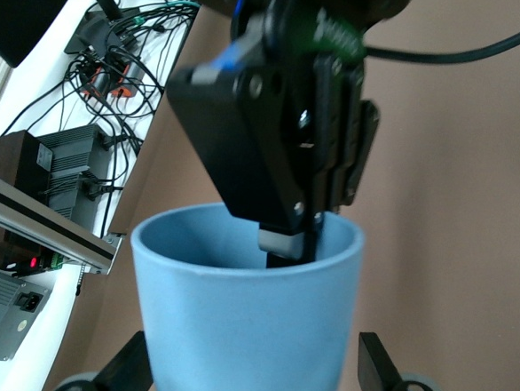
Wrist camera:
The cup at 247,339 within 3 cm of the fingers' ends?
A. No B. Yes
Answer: A.
